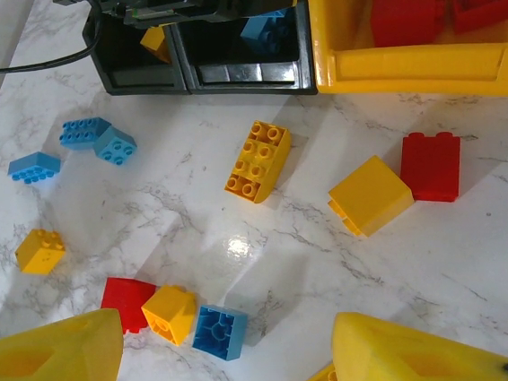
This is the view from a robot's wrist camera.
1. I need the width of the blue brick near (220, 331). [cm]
It's about 3.7 centimeters across.
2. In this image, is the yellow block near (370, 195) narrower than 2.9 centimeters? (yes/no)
no
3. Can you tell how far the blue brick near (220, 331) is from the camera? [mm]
The blue brick near (220, 331) sits about 267 millimeters away.
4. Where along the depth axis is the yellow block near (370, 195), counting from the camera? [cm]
It's about 21.6 centimeters away.
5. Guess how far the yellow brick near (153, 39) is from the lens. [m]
Roughly 0.363 meters.
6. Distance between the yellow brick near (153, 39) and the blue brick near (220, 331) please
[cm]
About 28.9 centimeters apart.
